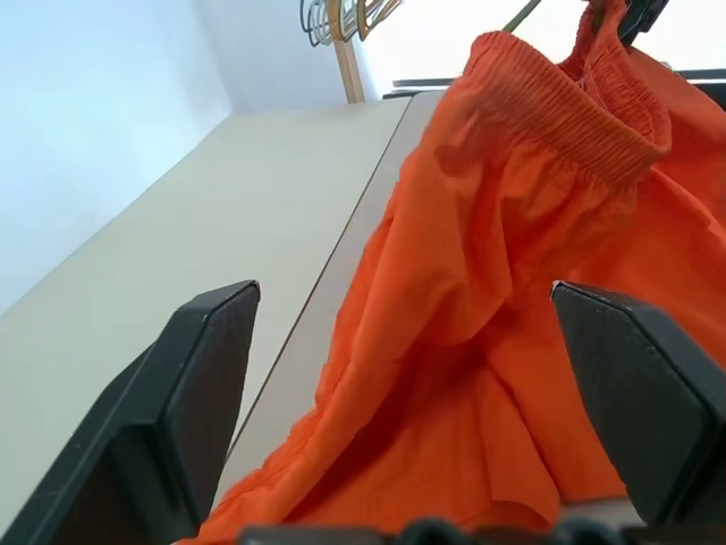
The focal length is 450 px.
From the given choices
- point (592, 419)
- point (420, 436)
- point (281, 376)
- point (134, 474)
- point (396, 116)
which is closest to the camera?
point (134, 474)

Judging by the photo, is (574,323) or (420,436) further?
(420,436)

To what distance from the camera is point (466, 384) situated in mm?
262

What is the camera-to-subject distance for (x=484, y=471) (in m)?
0.22

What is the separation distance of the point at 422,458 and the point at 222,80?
913 millimetres

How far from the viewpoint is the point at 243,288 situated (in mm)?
96

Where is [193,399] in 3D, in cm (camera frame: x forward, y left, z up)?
(6.7, 2.6, -1.9)

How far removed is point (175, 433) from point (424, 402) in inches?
8.58

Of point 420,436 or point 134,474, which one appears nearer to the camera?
point 134,474

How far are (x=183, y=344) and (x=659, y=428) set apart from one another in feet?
0.25

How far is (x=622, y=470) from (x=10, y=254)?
0.71 metres

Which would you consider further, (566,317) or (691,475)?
(566,317)

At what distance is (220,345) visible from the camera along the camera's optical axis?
78 mm

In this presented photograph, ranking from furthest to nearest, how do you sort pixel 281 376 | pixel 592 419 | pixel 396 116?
pixel 396 116 > pixel 281 376 > pixel 592 419

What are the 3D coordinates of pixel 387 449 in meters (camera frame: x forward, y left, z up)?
(0.250, -0.013, -0.098)

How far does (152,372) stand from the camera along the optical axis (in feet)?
0.22

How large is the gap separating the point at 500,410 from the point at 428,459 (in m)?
0.05

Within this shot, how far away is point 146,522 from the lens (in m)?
0.06

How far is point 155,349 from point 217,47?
1.00 metres

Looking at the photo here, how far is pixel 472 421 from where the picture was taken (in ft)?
0.78

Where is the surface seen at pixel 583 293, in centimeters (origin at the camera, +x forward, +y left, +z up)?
(9.5, -4.7, -0.4)

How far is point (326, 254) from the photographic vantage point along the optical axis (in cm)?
46.6

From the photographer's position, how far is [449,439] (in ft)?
0.77
